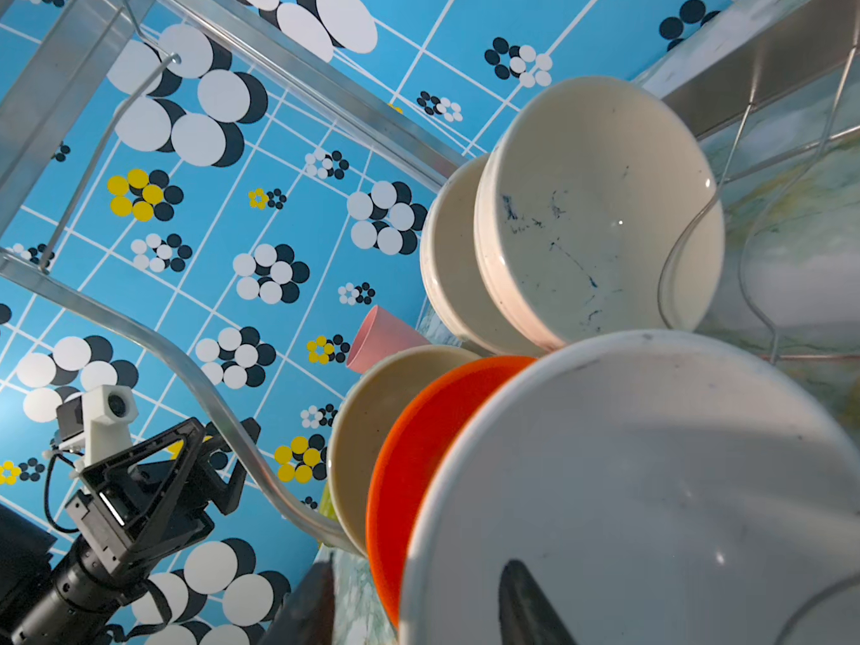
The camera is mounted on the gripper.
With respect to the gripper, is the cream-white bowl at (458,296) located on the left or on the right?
right

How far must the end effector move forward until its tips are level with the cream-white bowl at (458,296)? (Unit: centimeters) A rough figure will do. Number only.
16

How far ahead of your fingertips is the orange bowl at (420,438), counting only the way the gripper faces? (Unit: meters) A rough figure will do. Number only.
0.06

